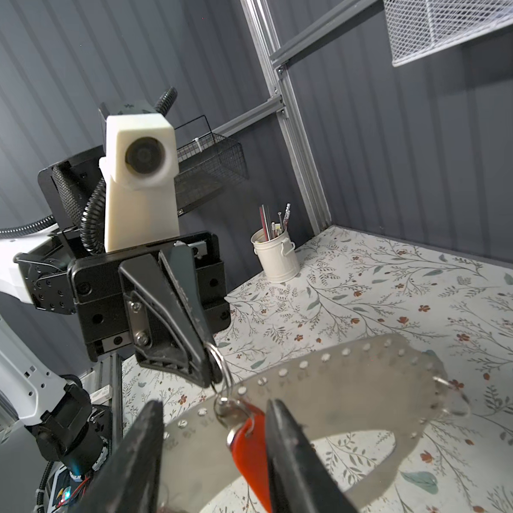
Seen from the wrist camera, the red key at 247,448 is offset from the fingertips by 1.3 centimeters right.
